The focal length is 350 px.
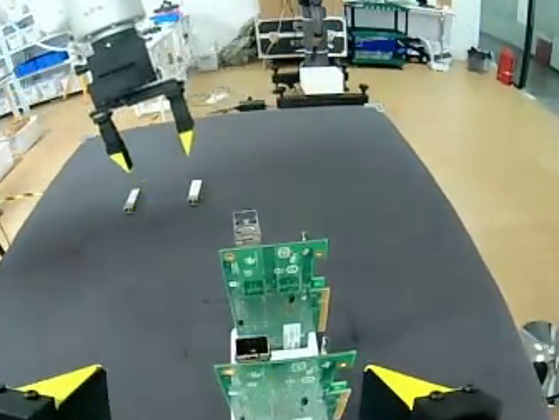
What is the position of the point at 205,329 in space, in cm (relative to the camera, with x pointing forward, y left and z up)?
(32.6, 7.2, -11.7)

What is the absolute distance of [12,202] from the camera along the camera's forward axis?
2001mm

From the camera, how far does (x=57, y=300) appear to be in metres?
0.356

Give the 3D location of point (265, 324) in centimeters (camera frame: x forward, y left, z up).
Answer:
(25.1, 1.0, -8.4)

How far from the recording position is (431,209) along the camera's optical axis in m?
0.453

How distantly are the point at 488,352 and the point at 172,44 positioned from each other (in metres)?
2.806

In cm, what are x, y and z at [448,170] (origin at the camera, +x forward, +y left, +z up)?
(190.4, -99.7, 25.0)

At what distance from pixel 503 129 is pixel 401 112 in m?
0.872

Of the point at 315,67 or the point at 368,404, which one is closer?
the point at 368,404

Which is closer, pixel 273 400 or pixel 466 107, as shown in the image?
pixel 273 400

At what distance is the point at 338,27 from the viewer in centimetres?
306.9

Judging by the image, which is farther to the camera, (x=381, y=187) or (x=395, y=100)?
(x=395, y=100)

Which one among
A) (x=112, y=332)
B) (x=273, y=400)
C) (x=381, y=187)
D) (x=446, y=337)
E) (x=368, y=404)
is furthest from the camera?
(x=381, y=187)

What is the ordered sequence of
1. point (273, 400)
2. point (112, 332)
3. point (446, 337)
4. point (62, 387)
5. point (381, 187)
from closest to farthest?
point (62, 387)
point (273, 400)
point (446, 337)
point (112, 332)
point (381, 187)

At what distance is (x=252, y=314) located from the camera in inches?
9.50

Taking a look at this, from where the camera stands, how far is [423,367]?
0.910ft

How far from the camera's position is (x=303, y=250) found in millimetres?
206

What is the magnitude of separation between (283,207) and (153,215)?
0.182 meters

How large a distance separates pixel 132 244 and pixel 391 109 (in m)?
2.558

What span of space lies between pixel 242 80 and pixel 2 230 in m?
2.363

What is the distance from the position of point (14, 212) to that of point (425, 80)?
3.728 metres

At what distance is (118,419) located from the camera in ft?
0.806

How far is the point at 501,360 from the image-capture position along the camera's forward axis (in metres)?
0.269
